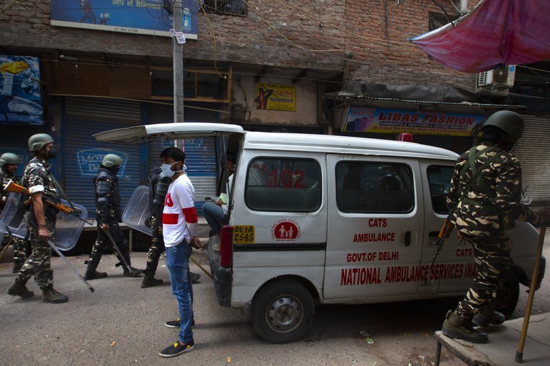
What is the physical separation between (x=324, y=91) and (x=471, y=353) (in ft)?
27.5

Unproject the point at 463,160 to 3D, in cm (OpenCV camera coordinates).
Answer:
(172, -21, 328)

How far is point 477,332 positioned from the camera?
9.72 feet

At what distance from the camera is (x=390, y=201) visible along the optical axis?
3641mm

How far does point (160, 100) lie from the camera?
343 inches

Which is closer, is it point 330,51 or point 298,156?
point 298,156

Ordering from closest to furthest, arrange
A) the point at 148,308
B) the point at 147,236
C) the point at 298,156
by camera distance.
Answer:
the point at 298,156, the point at 148,308, the point at 147,236

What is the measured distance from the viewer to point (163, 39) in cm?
802

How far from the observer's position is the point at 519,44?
15.4ft

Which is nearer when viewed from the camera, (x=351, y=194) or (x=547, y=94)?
(x=351, y=194)

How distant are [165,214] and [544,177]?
1437cm

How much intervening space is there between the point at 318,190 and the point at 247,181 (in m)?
0.71

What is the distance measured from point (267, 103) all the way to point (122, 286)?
6439mm

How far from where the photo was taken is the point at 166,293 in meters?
4.59

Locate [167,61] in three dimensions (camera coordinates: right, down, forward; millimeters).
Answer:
(-2619, -2962, 8237)

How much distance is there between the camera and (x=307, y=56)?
9.09 meters

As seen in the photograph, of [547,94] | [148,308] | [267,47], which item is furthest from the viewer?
[547,94]

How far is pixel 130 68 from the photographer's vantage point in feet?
27.0

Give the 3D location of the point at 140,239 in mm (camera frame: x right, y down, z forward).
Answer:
(-2692, 1132, 6773)

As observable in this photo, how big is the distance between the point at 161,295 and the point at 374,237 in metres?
2.85

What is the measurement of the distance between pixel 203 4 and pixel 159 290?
6.67 meters

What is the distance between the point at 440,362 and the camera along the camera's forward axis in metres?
3.27

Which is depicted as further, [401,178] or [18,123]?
[18,123]
